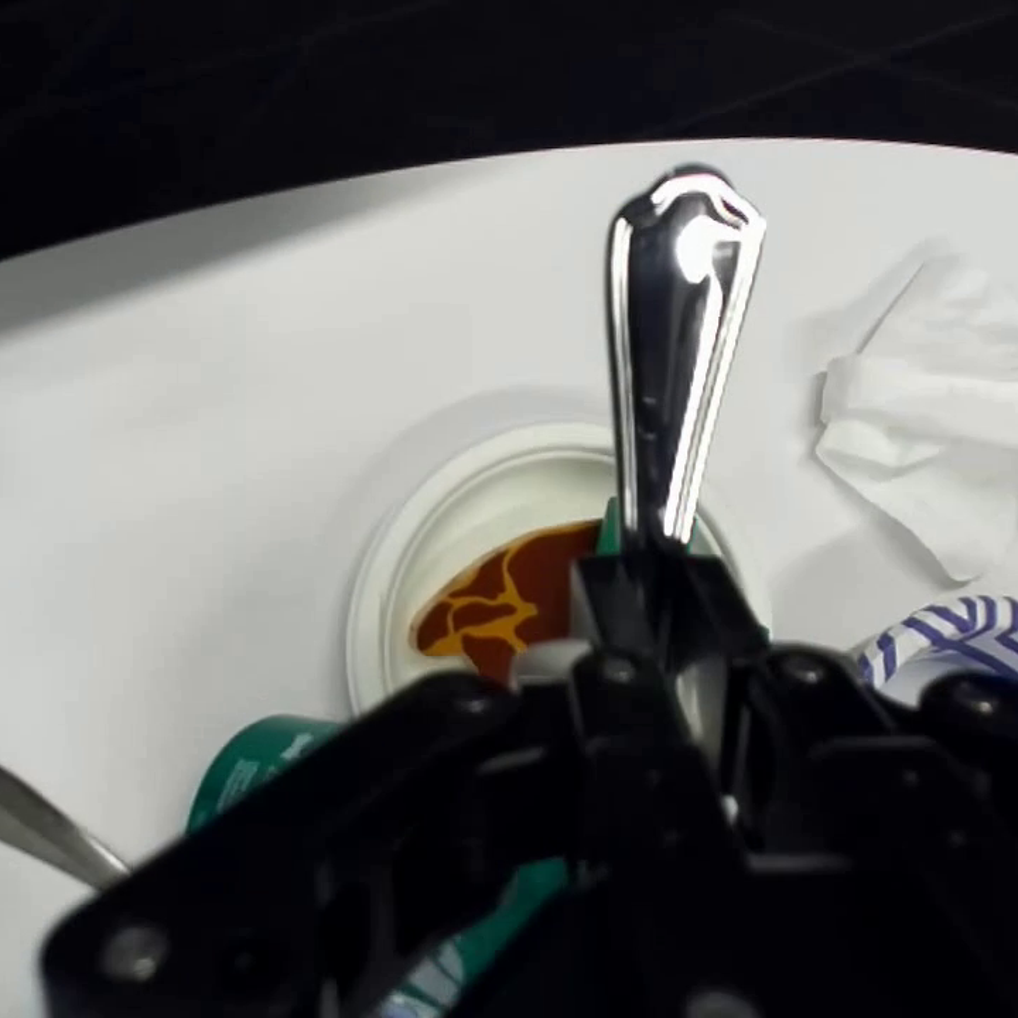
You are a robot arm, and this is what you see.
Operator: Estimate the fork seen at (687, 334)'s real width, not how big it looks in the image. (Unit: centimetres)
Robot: 1.9 centimetres or so.
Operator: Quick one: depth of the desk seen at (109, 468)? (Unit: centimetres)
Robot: Around 33.0 centimetres.
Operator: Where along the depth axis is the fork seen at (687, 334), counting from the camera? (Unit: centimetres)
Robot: It's 15.7 centimetres away.
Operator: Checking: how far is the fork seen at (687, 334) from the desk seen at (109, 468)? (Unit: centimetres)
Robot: Approximately 22.6 centimetres.
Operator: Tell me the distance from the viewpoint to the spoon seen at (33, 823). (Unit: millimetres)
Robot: 316 millimetres from the camera.
